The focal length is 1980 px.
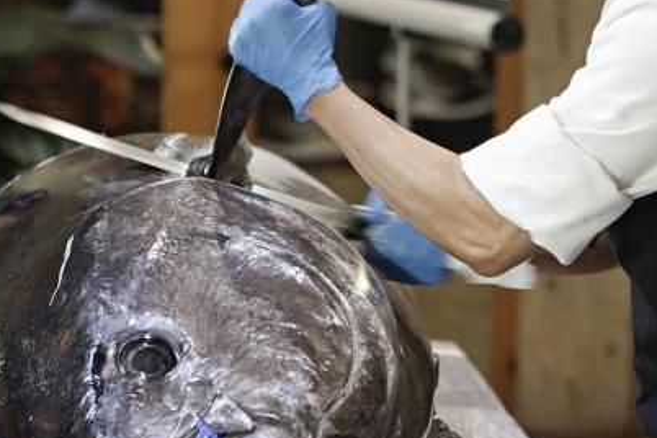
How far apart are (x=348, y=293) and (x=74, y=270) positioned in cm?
24

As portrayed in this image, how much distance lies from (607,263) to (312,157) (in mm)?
3908

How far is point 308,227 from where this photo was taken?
1.85m

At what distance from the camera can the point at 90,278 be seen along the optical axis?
69.0 inches

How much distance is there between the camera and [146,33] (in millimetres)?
5641

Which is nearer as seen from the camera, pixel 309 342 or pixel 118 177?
pixel 309 342

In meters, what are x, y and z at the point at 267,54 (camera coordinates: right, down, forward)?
(-0.06, -0.17, 2.03)

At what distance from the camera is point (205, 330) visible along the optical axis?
5.46 feet

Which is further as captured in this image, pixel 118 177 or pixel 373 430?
pixel 118 177

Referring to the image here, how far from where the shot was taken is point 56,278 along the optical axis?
1.78 metres

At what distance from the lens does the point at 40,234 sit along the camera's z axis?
1887mm

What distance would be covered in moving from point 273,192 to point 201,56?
355 centimetres

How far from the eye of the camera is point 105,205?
1.88 meters

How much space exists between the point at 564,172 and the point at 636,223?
0.45 ft

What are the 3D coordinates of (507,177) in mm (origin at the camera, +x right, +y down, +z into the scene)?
(173, -40, 1912)

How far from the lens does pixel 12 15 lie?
5127 mm

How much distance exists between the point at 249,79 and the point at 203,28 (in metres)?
3.63

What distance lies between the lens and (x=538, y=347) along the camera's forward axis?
5.71 meters

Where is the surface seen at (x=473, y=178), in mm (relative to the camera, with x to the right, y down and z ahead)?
(141, -39, 1922)

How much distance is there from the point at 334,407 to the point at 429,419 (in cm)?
23

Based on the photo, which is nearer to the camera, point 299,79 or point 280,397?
point 280,397
